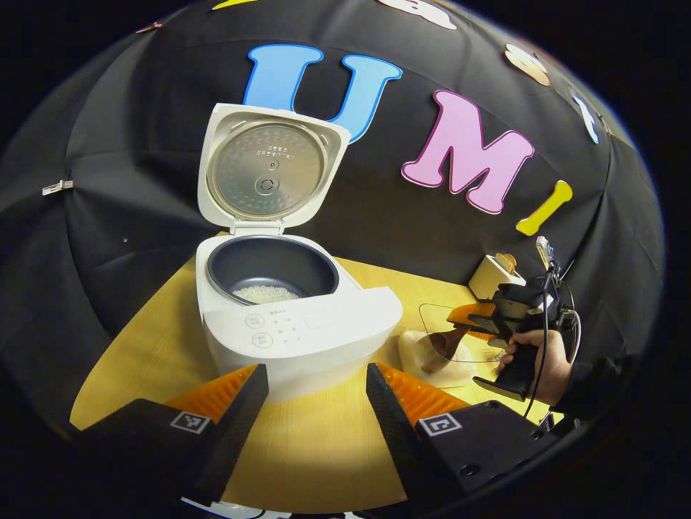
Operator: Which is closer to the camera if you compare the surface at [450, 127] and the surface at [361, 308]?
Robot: The surface at [361, 308] sits closer.
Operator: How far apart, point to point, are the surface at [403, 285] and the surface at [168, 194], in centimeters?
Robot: Around 77.4 cm.
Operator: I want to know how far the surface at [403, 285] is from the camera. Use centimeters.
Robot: That's 71.0 cm.
